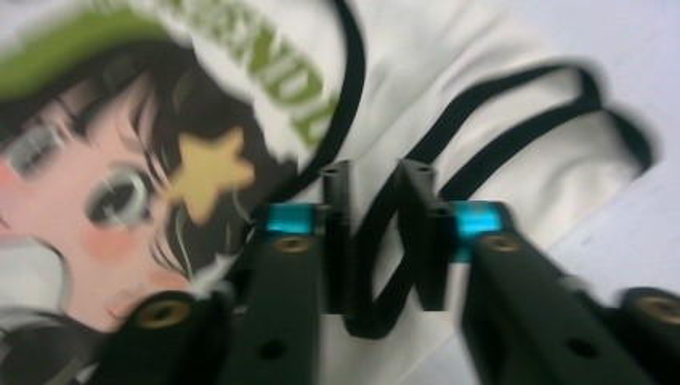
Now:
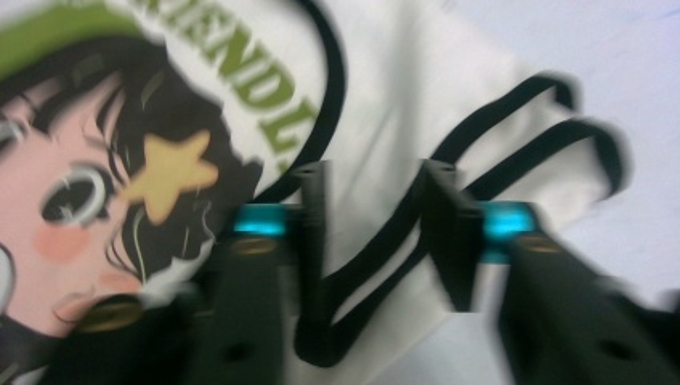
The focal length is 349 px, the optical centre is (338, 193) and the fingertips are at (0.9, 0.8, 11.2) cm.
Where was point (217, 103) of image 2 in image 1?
[247, 101]
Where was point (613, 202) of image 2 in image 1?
[647, 188]
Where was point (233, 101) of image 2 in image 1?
[263, 99]
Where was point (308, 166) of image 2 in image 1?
[332, 165]
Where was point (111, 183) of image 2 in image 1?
[151, 184]
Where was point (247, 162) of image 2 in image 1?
[283, 160]
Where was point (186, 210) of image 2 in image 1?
[226, 208]
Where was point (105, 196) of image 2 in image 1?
[146, 197]
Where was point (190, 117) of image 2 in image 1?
[222, 117]
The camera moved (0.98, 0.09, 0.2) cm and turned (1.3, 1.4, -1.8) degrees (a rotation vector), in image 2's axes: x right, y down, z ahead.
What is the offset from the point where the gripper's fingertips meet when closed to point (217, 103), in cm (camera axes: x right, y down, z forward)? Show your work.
Match in image 1: (247, 101)
Lens distortion: small
Without the rotation = (247, 101) rotated by (-1.3, -1.4, 1.8) degrees = (241, 106)
Shift in x = 241 - 217 = 24 px
Pixels from centre = 241 - 338 = -97 px
Depth = (focal length * move right - pixels from centre * move ahead) / shift = (349 * 0.98 - (-97) * 0.2) / 24 = (342.02 - (-19.4)) / 24 = 361.42 / 24 = 15.1 cm
Right of the camera = (x - centre x) * depth / focal length = (217 - 338) * 15.1 / 349 = -5.2 cm
Down from the camera = (y - centre y) * depth / focal length = (103 - 193) * 15.1 / 349 = -3.9 cm
From the fingertips = (right, down, depth) - fingertips = (-5.2, -3.9, 15.1) - (0.9, 0.8, 11.2) = (-6.1, -4.7, 3.9) cm
Between the fingers? no
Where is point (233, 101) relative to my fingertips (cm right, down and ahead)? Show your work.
Match in image 1: (263, 99)
Lens distortion: small
Without the rotation = (263, 99) rotated by (-1.3, -1.4, 1.8) degrees = (257, 105)
Shift in x = 257 - 233 = 24 px
Pixels from centre = 257 - 338 = -81 px
Depth = (focal length * move right - pixels from centre * move ahead) / shift = (349 * 0.98 - (-81) * 0.2) / 24 = (342.02 - (-16.2)) / 24 = 358.22 / 24 = 14.9 cm
Right of the camera = (x - centre x) * depth / focal length = (233 - 338) * 14.9 / 349 = -4.5 cm
Down from the camera = (y - centre y) * depth / focal length = (101 - 193) * 14.9 / 349 = -3.9 cm
From the fingertips = (right, down, depth) - fingertips = (-4.5, -3.9, 14.9) - (0.9, 0.8, 11.2) = (-5.4, -4.7, 3.7) cm
Between the fingers? no
